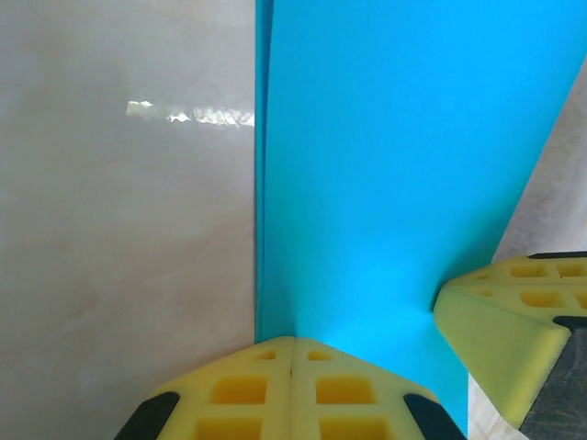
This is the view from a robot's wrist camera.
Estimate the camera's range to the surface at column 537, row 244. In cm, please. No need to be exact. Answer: 14 centimeters
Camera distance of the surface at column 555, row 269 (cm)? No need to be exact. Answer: 10 centimeters
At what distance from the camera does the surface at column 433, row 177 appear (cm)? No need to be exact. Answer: 9 centimeters
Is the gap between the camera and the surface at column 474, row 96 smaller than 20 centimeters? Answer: yes
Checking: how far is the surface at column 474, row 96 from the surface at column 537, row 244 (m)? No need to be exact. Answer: 0.08 meters
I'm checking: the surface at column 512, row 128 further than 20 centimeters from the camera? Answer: no
